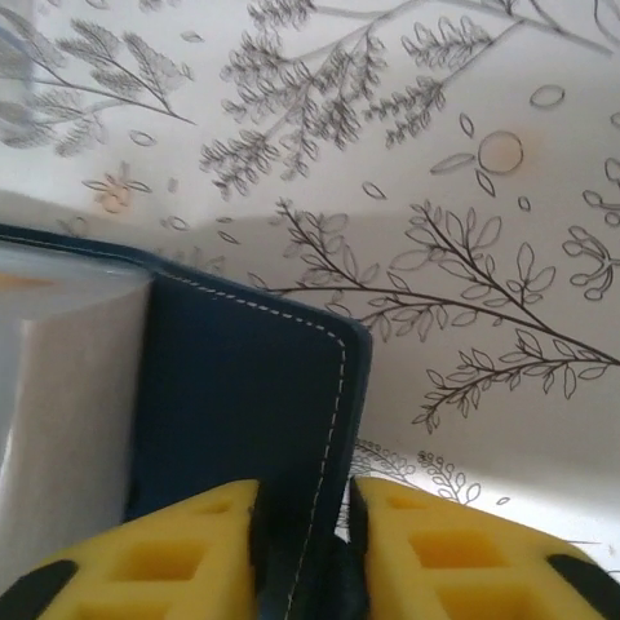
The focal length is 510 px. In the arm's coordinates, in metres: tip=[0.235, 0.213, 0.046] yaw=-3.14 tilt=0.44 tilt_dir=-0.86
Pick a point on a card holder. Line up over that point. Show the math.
Card holder: pixel (253, 381)
Spot straight below the gripper: (321, 480)
Gap right in the image ≈ -0.016 m
Gap up in the image ≈ 0.019 m
Image right, in the arm's axes = (cos(yaw), sin(yaw)) = (cos(-3.14), sin(-3.14)) = (-1.000, -0.002)
Image up, in the arm's axes = (-sin(yaw), cos(yaw)) = (0.002, -1.000)
Move = gap right · image right + gap up · image up = -0.016 · (-1.000, -0.002) + 0.019 · (0.002, -1.000) = (0.016, -0.019) m
Goal = tip + move = (0.235, 0.213) + (0.016, -0.019) = (0.251, 0.194) m
Length of the move = √(0.016² + (-0.019)²) = 0.025 m
Lined up already (within 0.02 m)? 0.025 ≥ 0.02, so no
